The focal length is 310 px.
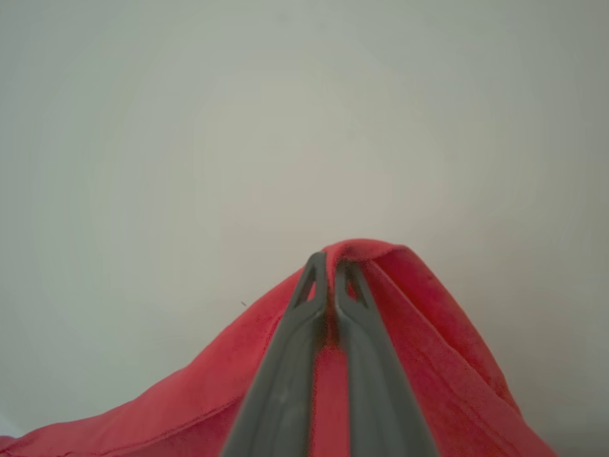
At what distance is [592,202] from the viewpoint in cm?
20.8

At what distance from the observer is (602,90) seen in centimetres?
17.8

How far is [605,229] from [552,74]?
0.125 meters

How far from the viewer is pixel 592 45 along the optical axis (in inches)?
6.70

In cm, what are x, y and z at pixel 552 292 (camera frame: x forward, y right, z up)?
(24.4, 21.5, -5.6)

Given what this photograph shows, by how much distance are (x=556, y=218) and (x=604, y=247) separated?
0.044 meters

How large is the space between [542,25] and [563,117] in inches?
2.45

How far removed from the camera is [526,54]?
0.612 ft

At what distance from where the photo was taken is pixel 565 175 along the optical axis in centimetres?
21.1

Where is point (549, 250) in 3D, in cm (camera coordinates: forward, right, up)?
(22.6, 19.6, -1.8)

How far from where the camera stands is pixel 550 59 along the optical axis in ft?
0.592

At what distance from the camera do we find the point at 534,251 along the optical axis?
232 millimetres

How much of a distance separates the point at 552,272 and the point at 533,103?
0.138 meters

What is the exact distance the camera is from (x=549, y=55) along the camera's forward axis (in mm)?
180

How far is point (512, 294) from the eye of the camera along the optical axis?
25.1cm

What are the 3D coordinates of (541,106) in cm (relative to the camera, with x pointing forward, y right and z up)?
(19.5, 16.4, 8.5)
